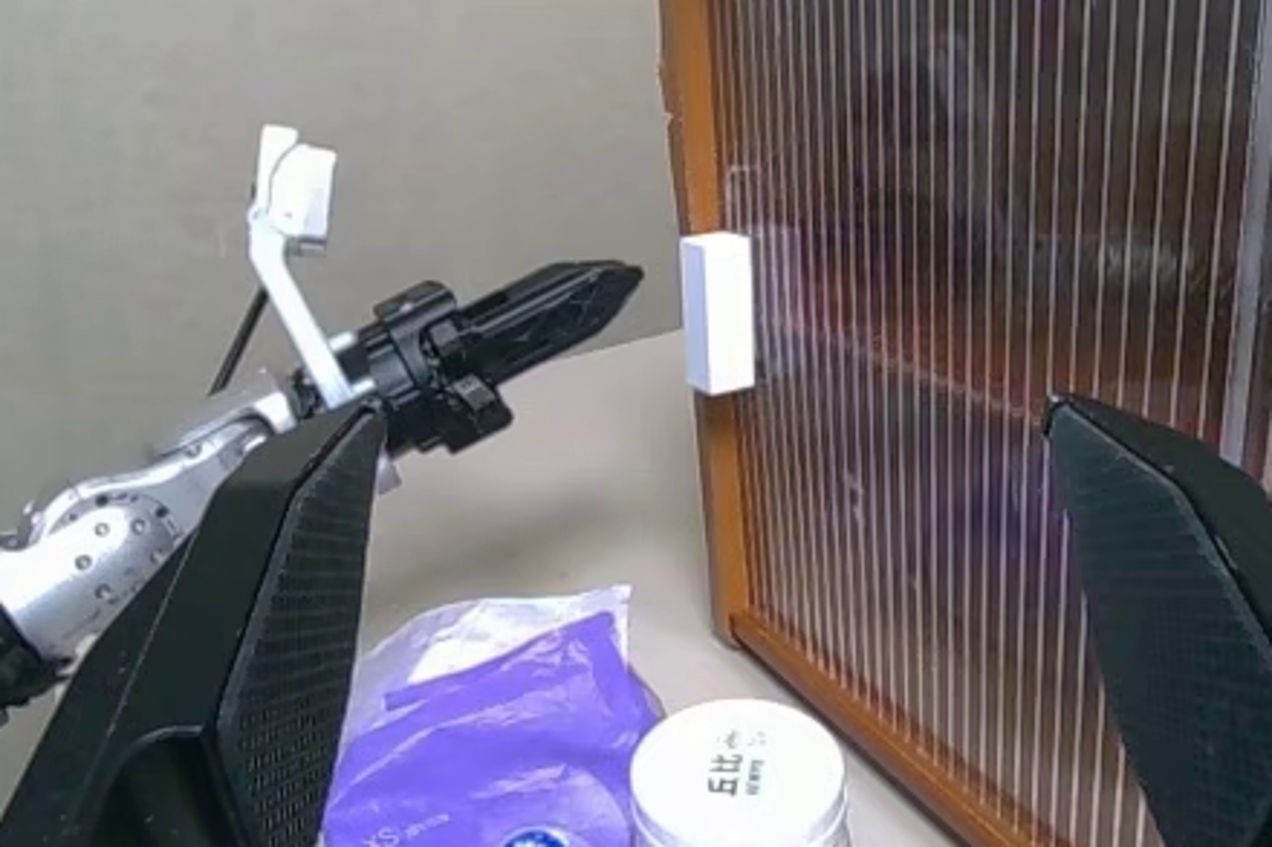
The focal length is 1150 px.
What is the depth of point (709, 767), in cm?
27.4
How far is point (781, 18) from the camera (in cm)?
35.5
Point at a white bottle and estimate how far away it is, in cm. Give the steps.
Pixel: (738, 779)
Opposite edges: (637, 828), (845, 813)
Span in the image = √((845 − 637)² + (828 − 813)²) = 209 px
Actual span ≈ 4.8 cm
Depth = focal length × actual span / span in the image = 1150 × 4.8 / 209 = 26.4 cm
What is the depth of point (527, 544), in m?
0.561
